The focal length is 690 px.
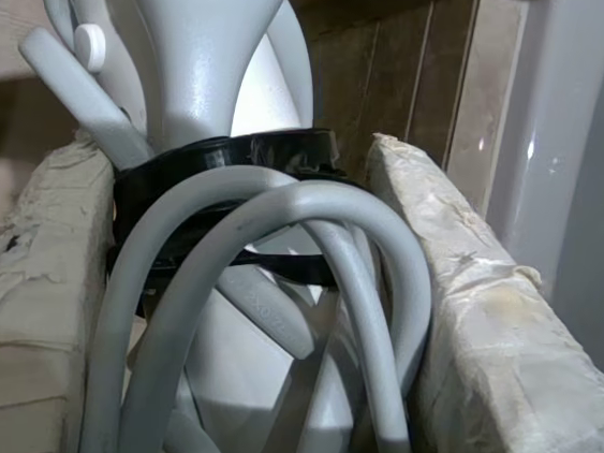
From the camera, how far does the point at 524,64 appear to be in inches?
23.21

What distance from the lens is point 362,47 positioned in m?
0.73

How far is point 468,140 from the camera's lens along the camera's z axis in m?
0.59

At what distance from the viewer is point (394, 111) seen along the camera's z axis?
0.66 meters

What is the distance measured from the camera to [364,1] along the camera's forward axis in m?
0.73

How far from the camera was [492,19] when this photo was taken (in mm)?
583

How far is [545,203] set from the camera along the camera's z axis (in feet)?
1.97
